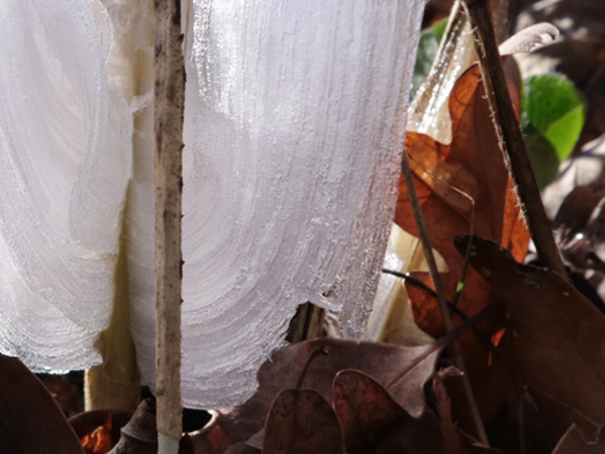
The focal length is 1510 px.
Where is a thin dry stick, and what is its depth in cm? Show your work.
Location: (440, 297)
Endpoints: (403, 154), (484, 443)
Span in pixels = sqrt((484 - 403)^2 + (443 - 154)^2) = 300 px
True span: about 5.0 cm
Distance from the camera = focal length * true span / span in pixels = 1510 * 5.0 / 300 = 25.2 cm
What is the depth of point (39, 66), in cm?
23.4
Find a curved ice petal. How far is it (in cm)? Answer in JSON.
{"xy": [296, 76], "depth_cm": 22.5}
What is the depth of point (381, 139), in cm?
22.5
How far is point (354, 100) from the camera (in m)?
0.223
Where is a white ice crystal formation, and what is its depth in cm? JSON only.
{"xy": [64, 147], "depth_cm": 24.1}
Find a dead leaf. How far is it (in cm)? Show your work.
Location: (318, 377)
Endpoints: (193, 434), (434, 347)
Span in pixels = sqrt((434 - 193)^2 + (434 - 347)^2) = 256 px
True span: about 4.4 cm
Distance from the camera = focal length * true span / span in pixels = 1510 * 4.4 / 256 = 26.0 cm
